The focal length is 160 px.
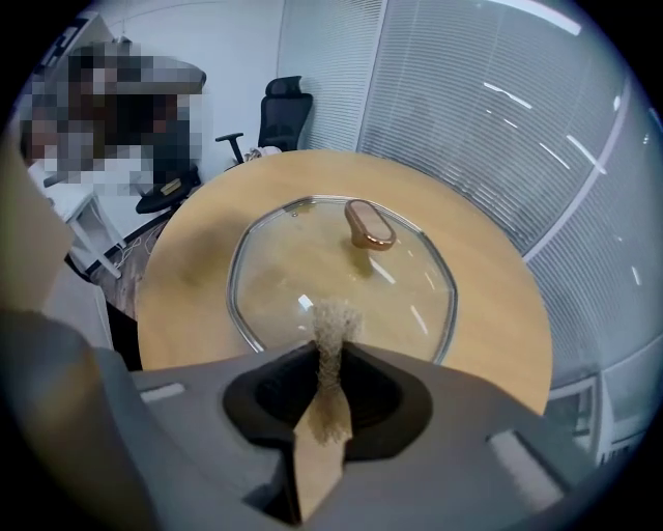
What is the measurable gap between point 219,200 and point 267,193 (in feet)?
0.339

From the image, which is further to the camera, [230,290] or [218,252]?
[218,252]

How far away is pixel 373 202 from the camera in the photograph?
12.76 inches

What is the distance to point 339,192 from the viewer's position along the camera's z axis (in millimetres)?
333

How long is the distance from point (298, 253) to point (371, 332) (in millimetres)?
131

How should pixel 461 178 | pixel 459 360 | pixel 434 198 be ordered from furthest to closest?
pixel 461 178, pixel 434 198, pixel 459 360

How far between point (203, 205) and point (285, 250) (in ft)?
0.742

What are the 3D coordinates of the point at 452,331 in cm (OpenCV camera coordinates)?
(15.1, 8.5, 16.1)

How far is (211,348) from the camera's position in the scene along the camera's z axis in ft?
0.389

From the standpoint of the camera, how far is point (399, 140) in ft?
2.199

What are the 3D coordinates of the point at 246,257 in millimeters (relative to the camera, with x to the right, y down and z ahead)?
(-112, -8, 187)

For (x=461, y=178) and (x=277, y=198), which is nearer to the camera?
(x=277, y=198)

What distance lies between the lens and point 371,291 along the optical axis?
0.185 m

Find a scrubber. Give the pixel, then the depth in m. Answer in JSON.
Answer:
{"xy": [332, 326], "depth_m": 0.107}

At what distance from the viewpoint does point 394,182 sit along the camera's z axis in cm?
44.6

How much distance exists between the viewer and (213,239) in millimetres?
203

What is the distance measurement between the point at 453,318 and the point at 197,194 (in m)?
0.541

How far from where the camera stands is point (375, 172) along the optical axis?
1.554ft
